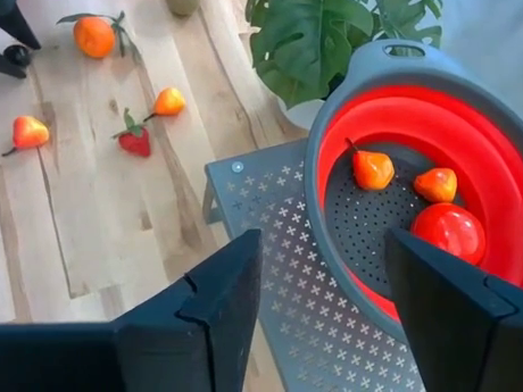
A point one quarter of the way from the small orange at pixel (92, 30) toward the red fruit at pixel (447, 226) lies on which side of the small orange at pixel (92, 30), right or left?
Right.

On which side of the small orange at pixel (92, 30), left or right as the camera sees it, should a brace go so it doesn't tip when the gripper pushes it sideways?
Left.

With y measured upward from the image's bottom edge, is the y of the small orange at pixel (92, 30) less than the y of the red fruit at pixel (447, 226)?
No.

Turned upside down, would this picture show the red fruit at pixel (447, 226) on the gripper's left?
Yes.

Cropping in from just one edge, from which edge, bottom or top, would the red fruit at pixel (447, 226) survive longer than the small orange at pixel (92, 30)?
Top.

